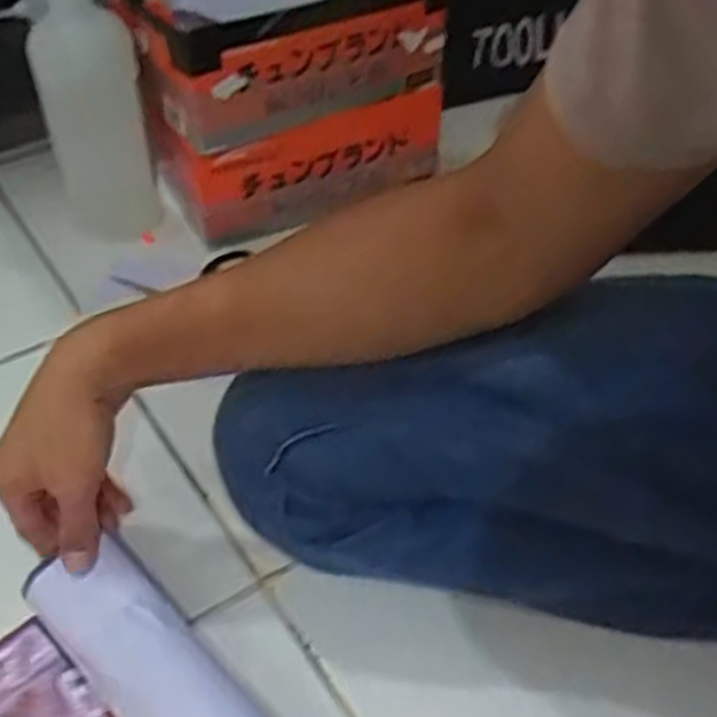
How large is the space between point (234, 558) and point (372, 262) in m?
0.235

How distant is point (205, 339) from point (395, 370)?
0.352 ft

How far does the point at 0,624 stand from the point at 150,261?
1.168 feet

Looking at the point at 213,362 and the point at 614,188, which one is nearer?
the point at 614,188

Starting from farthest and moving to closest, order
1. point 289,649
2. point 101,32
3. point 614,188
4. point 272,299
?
1. point 101,32
2. point 289,649
3. point 272,299
4. point 614,188

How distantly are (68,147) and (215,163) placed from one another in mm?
175

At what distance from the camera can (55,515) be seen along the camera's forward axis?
537 millimetres

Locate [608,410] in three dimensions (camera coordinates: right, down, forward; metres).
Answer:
(0.125, 0.026, 0.448)

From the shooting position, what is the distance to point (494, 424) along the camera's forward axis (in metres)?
0.466

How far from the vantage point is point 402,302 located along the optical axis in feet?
1.553

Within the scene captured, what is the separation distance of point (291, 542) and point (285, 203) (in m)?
0.409

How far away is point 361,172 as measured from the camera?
858 millimetres

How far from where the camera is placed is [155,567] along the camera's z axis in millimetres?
575

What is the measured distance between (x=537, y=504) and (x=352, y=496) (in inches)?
3.89

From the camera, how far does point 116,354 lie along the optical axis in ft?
1.611

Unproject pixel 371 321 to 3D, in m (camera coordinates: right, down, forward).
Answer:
(0.007, -0.020, 0.477)

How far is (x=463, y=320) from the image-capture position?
0.477 meters

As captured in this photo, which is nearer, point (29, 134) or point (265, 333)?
point (265, 333)

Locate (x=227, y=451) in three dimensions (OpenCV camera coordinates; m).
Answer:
(-0.074, 0.053, 0.502)

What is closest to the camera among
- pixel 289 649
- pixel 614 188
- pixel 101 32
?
pixel 614 188

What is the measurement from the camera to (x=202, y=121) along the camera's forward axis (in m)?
0.744

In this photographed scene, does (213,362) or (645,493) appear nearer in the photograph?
(645,493)

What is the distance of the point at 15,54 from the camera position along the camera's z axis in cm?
82.0
